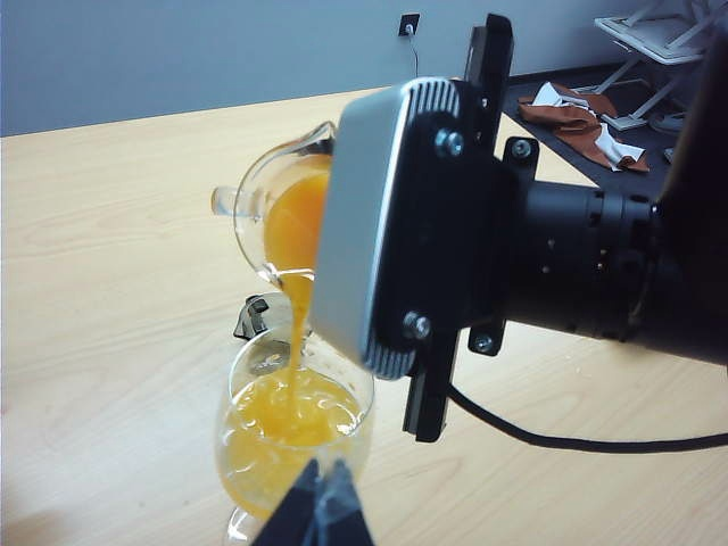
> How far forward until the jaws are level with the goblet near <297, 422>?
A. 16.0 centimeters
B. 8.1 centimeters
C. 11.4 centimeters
C
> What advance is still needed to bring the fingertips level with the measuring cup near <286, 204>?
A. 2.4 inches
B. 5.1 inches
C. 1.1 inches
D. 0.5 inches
B
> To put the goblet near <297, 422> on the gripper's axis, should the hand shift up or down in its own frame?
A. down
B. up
A
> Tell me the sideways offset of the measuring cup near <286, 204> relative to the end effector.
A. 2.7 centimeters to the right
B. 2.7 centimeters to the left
B
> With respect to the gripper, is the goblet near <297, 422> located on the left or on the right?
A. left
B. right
A
